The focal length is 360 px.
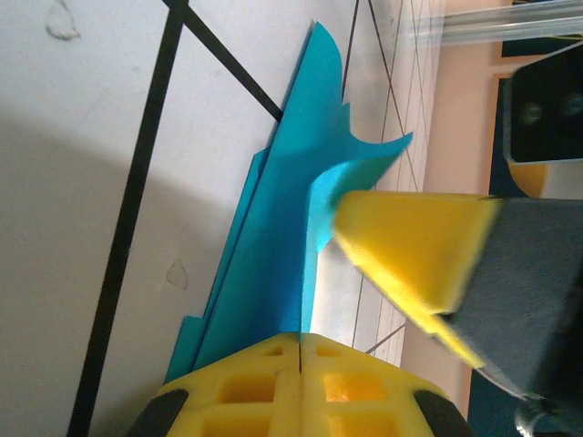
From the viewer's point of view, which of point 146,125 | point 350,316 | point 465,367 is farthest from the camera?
point 465,367

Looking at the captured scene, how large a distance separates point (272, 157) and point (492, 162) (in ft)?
2.192

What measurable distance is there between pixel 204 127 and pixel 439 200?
65 millimetres

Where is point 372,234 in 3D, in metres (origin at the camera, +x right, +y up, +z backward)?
(0.025, -0.004, -0.109)

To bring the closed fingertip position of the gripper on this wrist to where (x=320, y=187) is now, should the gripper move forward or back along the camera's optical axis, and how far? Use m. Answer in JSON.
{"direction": "forward", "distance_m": 0.023}

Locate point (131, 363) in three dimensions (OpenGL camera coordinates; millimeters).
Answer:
(-29, -26, -66)

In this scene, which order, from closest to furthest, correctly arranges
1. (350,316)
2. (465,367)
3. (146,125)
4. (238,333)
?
(146,125) → (238,333) → (350,316) → (465,367)

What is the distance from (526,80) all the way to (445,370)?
57.4cm

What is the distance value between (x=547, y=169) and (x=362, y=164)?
0.279ft

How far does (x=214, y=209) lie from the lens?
3.31 inches

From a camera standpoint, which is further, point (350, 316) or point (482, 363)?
point (350, 316)

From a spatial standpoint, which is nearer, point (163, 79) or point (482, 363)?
point (163, 79)

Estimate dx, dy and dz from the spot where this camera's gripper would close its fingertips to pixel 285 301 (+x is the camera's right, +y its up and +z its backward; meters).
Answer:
(-0.003, 0.009, -0.017)

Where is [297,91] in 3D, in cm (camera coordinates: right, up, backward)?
(0.2, 4.1, -11.5)

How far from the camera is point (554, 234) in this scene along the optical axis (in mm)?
96

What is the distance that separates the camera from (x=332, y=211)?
0.425 ft

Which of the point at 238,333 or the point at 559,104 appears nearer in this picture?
the point at 238,333

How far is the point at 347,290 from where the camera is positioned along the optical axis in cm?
20.9

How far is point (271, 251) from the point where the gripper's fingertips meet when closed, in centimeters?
2.9

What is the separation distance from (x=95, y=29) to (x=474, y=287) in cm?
9.9

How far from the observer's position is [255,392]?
0.073 m

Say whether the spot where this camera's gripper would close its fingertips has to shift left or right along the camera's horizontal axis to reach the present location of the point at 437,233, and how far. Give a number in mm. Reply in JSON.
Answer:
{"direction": "right", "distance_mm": 39}

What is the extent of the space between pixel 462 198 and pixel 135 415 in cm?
9.2

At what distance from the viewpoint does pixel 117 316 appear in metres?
0.062

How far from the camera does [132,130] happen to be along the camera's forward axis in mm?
61

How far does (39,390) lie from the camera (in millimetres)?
51

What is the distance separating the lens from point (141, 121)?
0.062 meters
